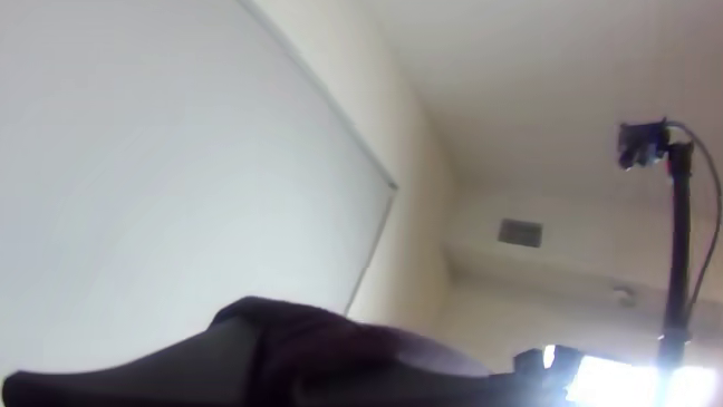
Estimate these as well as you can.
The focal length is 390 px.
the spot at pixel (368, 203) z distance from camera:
1420 millimeters
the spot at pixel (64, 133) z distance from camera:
562 millimeters
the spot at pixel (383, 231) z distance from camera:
1526 millimeters
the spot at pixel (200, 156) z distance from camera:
831 millimeters
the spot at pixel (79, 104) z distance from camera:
583 millimeters
